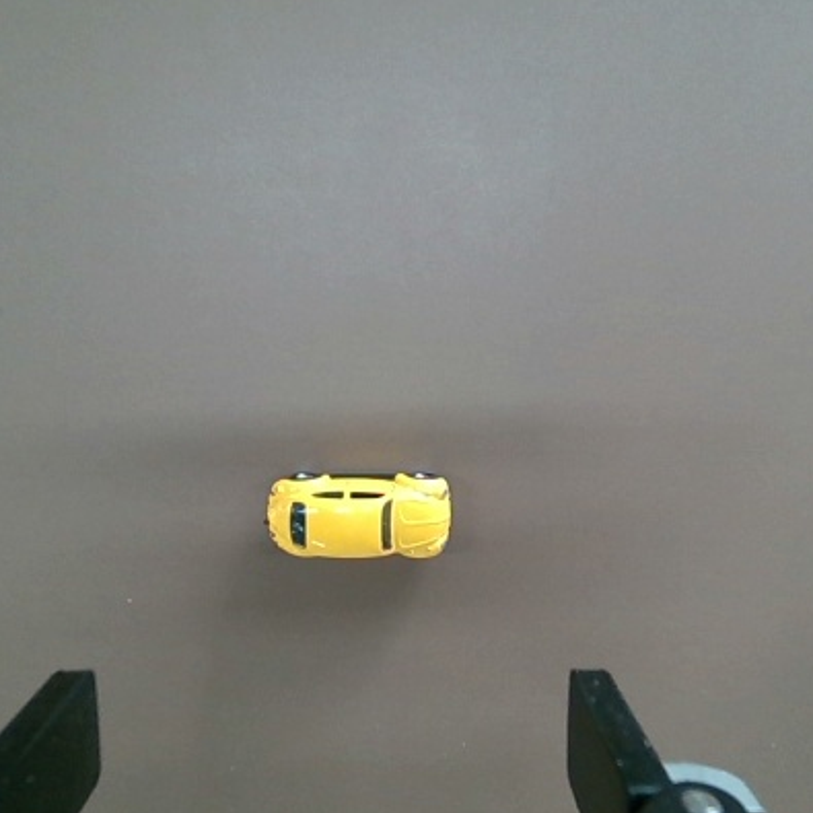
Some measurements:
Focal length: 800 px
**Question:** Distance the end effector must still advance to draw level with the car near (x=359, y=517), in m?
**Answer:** 0.271

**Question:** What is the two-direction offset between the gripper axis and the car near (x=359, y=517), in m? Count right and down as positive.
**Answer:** -0.004, 0.034

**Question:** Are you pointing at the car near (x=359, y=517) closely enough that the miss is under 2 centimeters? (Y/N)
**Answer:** N

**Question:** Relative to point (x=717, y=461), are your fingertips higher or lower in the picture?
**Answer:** lower

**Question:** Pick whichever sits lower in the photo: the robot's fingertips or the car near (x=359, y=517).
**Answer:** the robot's fingertips

